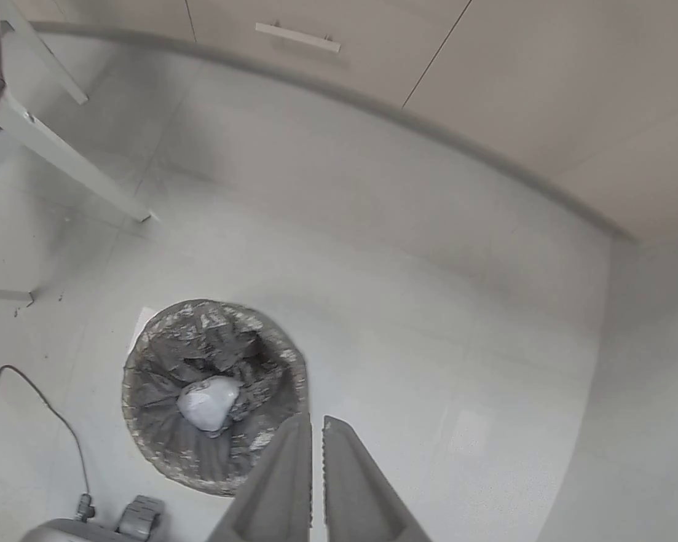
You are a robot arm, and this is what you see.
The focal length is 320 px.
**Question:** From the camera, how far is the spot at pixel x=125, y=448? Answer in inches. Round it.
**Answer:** 20 inches or so.

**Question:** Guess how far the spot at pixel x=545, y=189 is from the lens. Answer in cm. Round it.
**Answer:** I'd say 78 centimetres.

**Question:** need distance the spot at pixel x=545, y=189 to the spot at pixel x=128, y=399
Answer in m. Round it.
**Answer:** Around 1.01 metres, point to point.

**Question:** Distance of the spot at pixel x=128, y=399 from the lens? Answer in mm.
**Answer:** Depth: 324 millimetres.

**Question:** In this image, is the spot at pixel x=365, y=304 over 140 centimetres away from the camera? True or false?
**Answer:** False

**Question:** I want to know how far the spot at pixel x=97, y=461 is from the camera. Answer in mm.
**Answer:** 500 millimetres from the camera.

